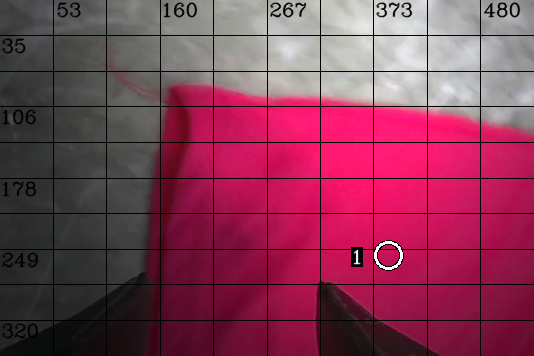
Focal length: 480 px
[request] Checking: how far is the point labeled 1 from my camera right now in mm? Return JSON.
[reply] {"answer_mm": 245}
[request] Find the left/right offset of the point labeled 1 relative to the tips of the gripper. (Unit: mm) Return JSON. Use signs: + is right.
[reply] {"right_mm": 75}
